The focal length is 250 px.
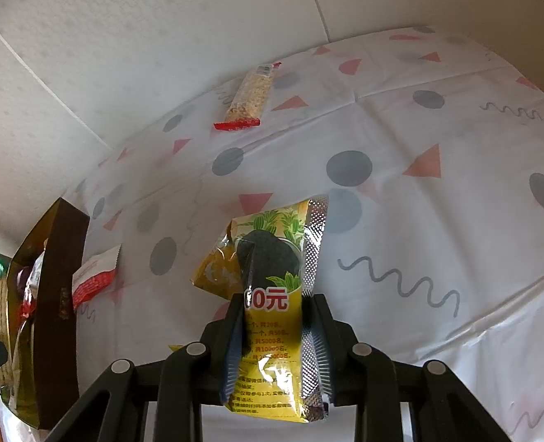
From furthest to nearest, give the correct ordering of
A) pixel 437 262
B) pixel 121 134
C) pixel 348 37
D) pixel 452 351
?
pixel 121 134 > pixel 348 37 > pixel 437 262 > pixel 452 351

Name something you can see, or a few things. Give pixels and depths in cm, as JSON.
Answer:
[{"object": "red-and-white sachet", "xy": [94, 279], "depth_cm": 19.2}, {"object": "yellow pouch", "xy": [271, 296], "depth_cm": 10.5}, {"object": "cereal bar", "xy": [250, 98], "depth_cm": 21.4}]

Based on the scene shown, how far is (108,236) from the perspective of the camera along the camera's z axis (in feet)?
0.773

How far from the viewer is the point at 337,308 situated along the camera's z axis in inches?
4.80

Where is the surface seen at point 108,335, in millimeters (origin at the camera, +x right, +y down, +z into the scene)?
(-146, 99, 172)

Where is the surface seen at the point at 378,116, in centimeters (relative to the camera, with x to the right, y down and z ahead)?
(8.3, -8.3, 17.4)

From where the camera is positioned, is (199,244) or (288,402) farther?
(199,244)

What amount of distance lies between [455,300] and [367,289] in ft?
0.162

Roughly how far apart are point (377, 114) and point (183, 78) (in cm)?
27.2

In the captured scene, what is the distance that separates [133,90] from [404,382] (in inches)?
16.43

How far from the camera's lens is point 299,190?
0.167 m

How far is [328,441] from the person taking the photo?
0.286ft

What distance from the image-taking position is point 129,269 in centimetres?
19.7

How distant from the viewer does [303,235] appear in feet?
0.389

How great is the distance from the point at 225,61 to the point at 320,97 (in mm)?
176

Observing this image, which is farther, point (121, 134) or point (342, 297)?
point (121, 134)

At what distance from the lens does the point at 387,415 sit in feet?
0.144

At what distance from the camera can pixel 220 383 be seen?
0.214 feet
